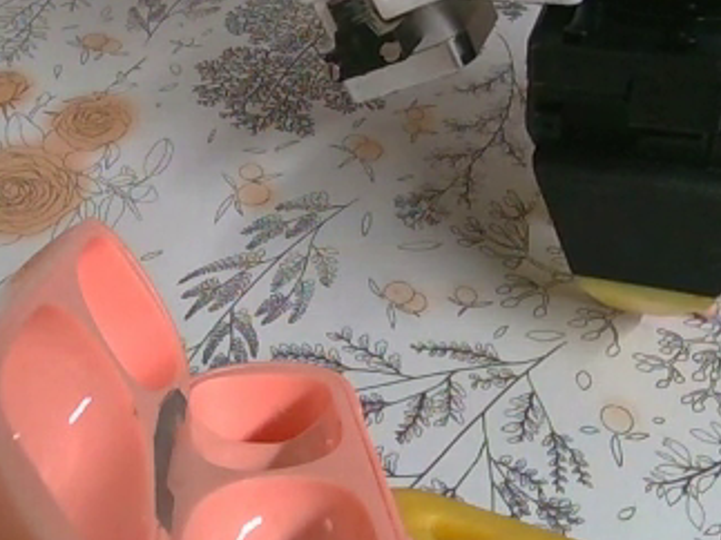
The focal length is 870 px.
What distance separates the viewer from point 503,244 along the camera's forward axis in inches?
11.35

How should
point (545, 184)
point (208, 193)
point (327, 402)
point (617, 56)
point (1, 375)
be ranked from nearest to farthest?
point (1, 375)
point (327, 402)
point (617, 56)
point (545, 184)
point (208, 193)

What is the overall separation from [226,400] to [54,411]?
1.16 inches

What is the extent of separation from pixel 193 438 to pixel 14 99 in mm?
253

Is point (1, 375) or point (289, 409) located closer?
point (1, 375)

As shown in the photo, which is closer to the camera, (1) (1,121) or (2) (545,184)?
(2) (545,184)

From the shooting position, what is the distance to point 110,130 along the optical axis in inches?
11.80

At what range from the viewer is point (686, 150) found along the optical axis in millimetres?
213

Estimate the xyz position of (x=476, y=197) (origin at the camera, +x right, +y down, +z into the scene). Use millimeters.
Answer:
(39, -25, 302)

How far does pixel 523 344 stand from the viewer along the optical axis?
0.855 ft

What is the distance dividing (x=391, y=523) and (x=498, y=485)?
0.517 feet

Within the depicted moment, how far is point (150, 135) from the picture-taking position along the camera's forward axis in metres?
0.301

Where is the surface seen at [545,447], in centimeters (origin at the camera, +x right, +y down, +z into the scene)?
(4.8, 4.6, 23.8)

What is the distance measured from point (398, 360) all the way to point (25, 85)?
0.175 m

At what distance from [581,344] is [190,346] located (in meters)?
0.114

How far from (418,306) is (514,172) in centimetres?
7.6

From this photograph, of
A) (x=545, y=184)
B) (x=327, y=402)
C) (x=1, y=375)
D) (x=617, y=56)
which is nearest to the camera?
(x=1, y=375)

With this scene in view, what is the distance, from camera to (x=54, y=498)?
63 millimetres

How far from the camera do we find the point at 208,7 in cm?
36.2

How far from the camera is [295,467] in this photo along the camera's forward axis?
0.083m

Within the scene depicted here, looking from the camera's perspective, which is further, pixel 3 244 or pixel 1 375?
pixel 3 244

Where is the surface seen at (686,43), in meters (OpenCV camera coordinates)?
(0.070, -0.049, 0.192)

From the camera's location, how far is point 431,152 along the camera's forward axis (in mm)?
315
